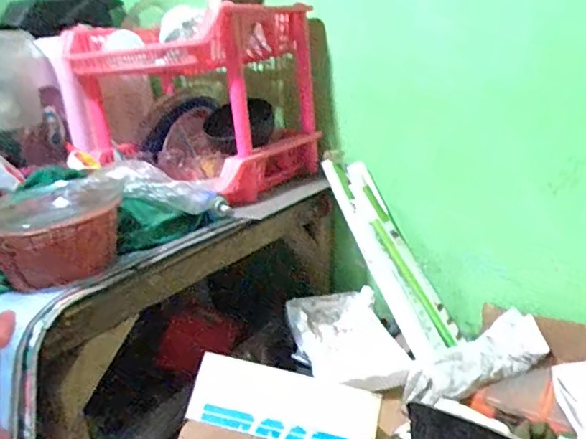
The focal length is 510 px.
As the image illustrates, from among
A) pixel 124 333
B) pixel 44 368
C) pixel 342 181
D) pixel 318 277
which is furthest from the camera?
pixel 318 277

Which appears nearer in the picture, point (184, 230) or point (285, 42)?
point (184, 230)

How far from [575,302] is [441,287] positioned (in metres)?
0.26

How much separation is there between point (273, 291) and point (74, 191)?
1.477 feet

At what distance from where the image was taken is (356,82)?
3.474ft

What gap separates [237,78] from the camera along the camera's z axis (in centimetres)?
92.6

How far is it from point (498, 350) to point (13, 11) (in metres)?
1.18

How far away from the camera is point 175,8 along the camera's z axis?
1.04 meters

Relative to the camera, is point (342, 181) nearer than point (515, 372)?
No

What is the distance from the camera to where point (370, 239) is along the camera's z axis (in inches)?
40.88

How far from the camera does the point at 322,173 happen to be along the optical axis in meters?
1.08

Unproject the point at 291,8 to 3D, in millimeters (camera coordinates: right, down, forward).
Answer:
(-4, -416, 1012)

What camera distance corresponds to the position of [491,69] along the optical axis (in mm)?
942

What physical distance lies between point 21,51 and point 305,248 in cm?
70.2

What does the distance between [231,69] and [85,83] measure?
37.0 cm

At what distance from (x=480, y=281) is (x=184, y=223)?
0.62 metres

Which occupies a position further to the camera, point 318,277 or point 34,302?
point 318,277

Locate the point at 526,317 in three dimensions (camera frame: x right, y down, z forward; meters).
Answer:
(0.447, 0.188, 0.971)

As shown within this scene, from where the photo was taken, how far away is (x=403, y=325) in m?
1.03

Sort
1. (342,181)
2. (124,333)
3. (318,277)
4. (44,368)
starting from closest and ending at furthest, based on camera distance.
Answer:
(44,368) → (124,333) → (342,181) → (318,277)

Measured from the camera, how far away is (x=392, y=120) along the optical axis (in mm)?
1033

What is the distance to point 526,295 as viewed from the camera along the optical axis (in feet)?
3.31

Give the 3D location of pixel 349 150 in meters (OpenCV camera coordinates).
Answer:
(0.123, -0.150, 1.118)
